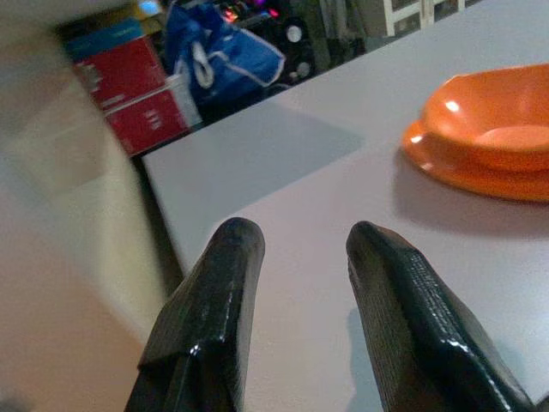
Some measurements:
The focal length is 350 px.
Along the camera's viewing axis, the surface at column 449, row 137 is 0.33 m out.
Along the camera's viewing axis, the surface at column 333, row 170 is 0.43 m out.
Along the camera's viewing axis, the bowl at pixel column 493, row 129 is 0.37 m out.
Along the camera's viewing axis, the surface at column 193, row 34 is 0.78 m out.
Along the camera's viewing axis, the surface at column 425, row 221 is 0.31 m out.
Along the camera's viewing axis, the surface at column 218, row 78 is 0.80 m out.
